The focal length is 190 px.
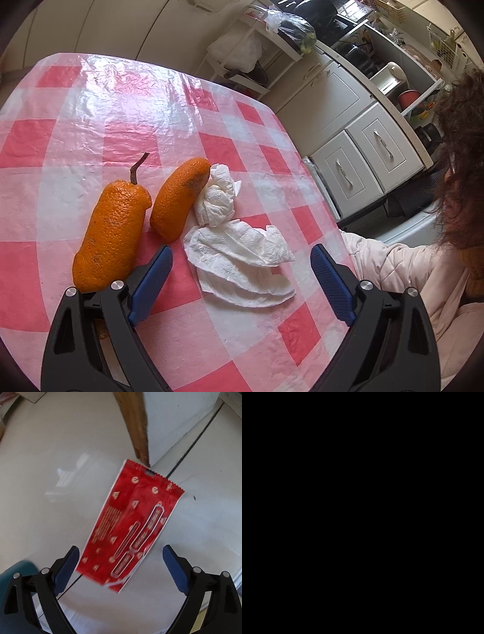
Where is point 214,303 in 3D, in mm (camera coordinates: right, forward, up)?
(-20, 121, -79)

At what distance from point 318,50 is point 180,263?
1134mm

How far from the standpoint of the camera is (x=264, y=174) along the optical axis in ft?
0.830

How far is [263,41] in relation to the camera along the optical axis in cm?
65.2

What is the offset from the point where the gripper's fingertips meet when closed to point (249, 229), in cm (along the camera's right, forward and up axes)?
(0.8, 2.6, 0.6)

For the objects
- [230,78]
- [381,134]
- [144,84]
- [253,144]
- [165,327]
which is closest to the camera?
[165,327]

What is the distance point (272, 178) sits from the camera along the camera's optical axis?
26.3 centimetres

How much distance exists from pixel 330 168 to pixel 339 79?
454mm

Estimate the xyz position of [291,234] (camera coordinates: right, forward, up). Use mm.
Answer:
(63, 222, -47)

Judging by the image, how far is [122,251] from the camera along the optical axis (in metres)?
0.081

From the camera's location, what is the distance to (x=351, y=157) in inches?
27.20

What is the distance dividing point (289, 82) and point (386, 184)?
0.732 m

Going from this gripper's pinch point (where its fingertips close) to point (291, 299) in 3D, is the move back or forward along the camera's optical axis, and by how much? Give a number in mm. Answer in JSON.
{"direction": "forward", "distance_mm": 36}

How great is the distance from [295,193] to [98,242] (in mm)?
261

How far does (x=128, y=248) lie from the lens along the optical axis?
3.36 inches

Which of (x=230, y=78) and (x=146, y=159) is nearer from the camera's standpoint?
(x=146, y=159)

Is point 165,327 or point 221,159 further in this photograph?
point 221,159

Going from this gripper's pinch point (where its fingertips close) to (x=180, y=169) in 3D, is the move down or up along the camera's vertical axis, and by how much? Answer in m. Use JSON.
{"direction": "up", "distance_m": 0.055}

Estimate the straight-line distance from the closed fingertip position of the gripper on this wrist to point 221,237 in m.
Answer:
0.021

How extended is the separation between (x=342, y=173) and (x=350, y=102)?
338 millimetres

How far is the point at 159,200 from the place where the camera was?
0.400 feet

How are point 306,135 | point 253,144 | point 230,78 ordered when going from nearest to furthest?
point 253,144 → point 230,78 → point 306,135

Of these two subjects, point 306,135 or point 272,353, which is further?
point 306,135

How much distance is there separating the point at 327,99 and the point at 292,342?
933 millimetres

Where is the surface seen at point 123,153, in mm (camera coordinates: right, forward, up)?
(-100, 135, 36)

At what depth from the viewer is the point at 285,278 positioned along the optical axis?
0.172m

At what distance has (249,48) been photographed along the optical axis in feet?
2.061
